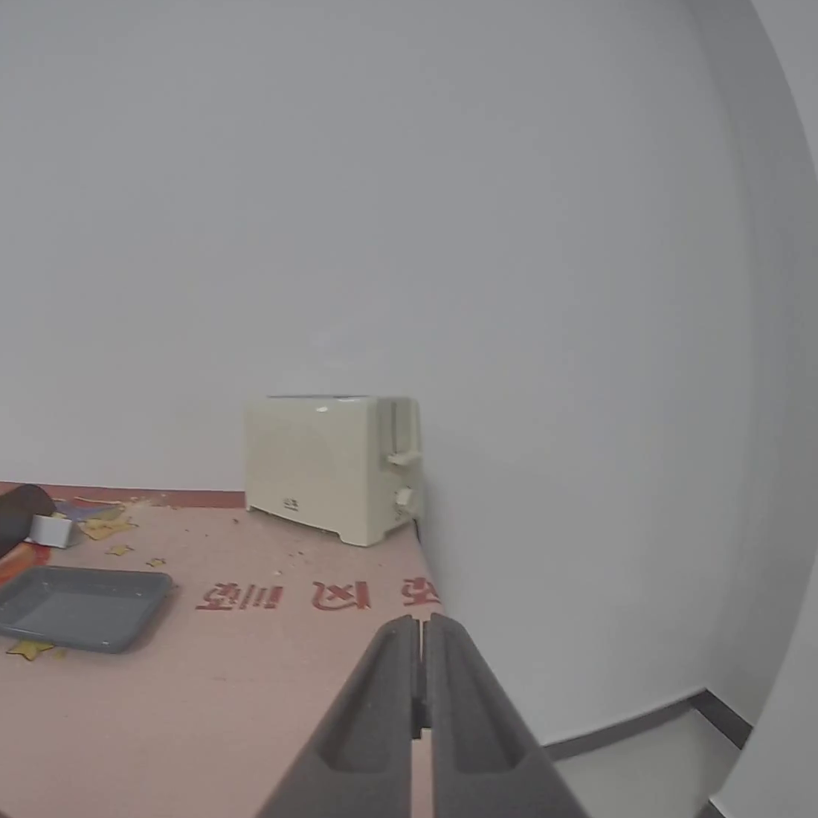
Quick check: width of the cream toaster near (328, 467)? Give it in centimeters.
15.3
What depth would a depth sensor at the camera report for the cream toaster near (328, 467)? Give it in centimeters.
41.9
